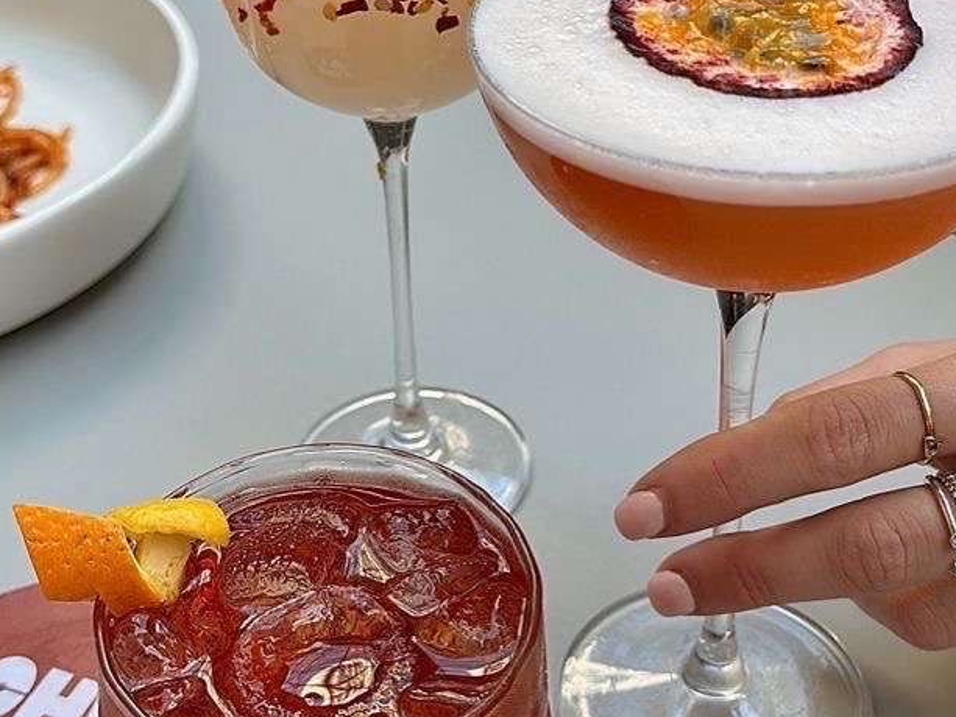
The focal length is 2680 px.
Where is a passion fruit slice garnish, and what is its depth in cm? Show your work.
Location: (768, 27)
Edges: (612, 11), (922, 38)
Apparent span = √((922 − 612)² + (38 − 11)²) = 311 px
Physical span ≈ 6.6 cm
Depth = focal length × physical span ÷ apparent span = 2680 × 6.6 ÷ 311 = 56.9 cm
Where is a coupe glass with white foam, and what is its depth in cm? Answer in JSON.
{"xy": [384, 63], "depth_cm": 65.9}
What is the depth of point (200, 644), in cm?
54.0
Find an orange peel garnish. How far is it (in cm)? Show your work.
Location: (119, 549)
Edges: (28, 558), (226, 540)
Apparent span = √((226 − 28)² + (558 − 540)²) = 199 px
Physical span ≈ 3.9 cm
Depth = focal length × physical span ÷ apparent span = 2680 × 3.9 ÷ 199 = 52.5 cm
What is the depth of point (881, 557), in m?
0.565
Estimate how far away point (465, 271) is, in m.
0.777
